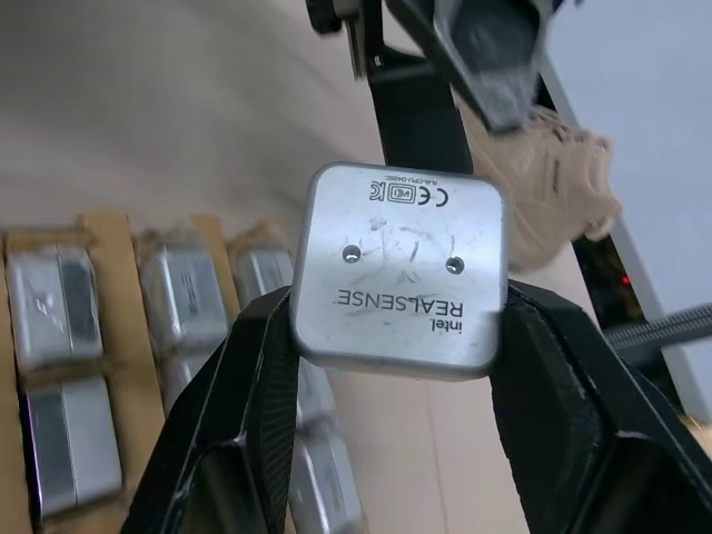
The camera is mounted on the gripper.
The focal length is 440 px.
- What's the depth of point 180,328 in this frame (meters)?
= 0.175
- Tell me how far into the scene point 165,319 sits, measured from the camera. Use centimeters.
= 17.5
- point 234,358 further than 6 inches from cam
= No.
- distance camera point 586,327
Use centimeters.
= 7.0
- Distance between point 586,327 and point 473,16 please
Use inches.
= 2.2
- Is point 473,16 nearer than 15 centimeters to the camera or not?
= Yes.
